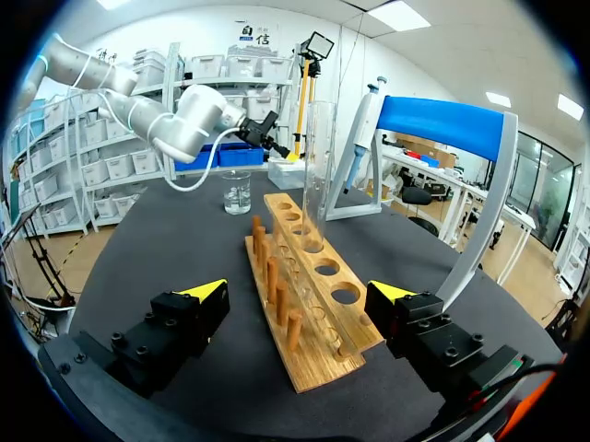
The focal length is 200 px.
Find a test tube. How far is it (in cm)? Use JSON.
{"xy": [323, 110], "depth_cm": 12.3}
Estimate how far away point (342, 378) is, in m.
0.130
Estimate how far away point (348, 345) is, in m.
0.096
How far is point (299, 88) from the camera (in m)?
1.576
